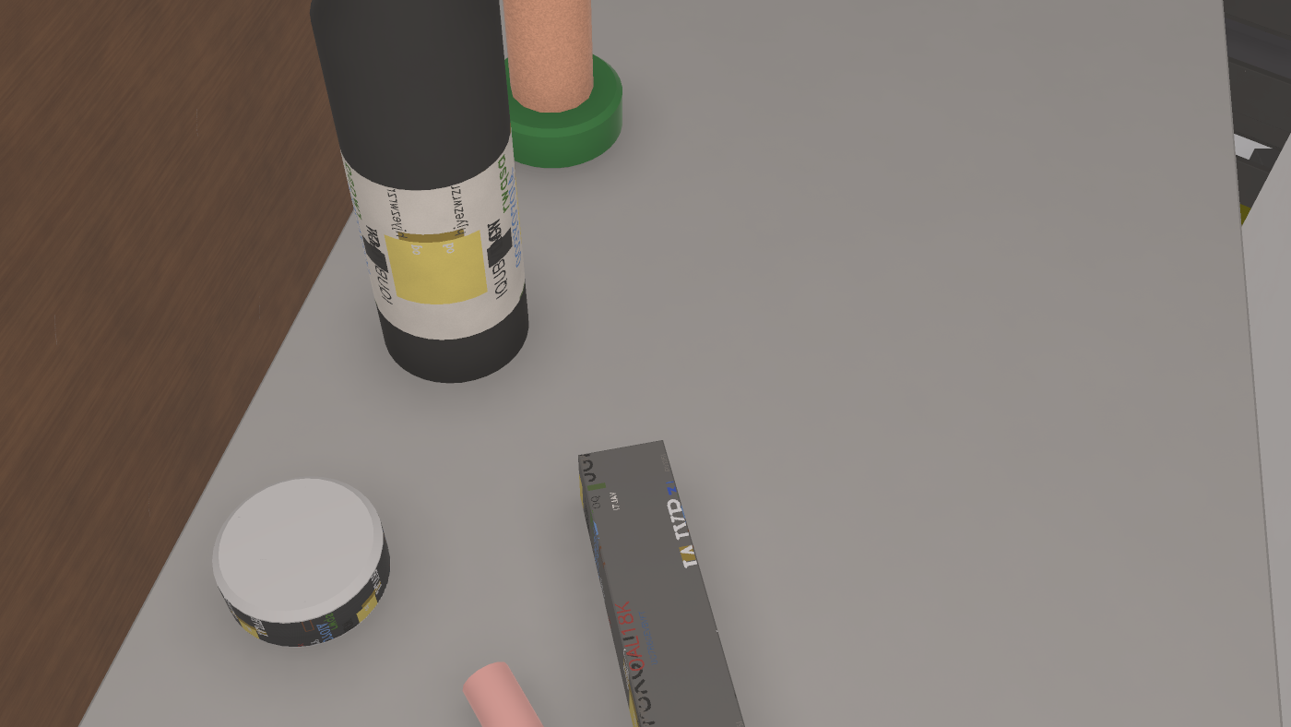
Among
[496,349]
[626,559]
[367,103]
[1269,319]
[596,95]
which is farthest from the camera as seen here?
[1269,319]

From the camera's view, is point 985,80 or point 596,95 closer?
point 596,95

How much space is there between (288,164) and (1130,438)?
36.51 inches

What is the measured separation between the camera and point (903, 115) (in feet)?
2.990

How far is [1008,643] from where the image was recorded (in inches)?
25.83

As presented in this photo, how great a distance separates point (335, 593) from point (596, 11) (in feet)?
1.745

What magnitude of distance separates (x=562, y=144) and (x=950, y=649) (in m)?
0.409

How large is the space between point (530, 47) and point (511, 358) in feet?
0.668

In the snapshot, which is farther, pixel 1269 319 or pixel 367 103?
pixel 1269 319

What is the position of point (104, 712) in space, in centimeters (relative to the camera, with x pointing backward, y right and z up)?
(-62.8, -26.4, -17.0)

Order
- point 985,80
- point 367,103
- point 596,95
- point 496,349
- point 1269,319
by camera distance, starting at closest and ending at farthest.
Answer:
1. point 367,103
2. point 496,349
3. point 596,95
4. point 985,80
5. point 1269,319

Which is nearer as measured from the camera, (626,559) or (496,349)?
(626,559)

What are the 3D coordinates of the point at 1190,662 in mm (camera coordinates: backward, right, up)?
(-650, 275, -151)

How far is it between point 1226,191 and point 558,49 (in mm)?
457

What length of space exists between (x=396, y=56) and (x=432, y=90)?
0.024 metres

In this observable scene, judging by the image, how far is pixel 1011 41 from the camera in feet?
3.167

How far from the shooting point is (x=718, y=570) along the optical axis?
68.1cm

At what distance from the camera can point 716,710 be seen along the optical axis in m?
0.588

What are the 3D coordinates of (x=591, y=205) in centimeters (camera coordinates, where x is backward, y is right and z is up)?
(-85.2, -3.6, 10.5)

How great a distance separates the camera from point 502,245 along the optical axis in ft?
2.281

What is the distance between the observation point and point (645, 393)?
75.4cm

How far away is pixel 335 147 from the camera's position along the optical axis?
4.788 feet

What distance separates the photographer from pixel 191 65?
1.121m
